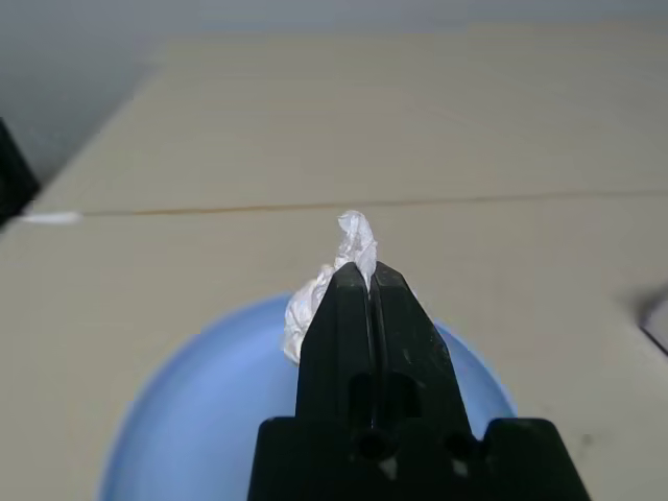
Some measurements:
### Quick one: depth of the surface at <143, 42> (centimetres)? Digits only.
97.0

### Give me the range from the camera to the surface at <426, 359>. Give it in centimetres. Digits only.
9.0

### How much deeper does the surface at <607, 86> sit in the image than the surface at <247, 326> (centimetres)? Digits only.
34.7

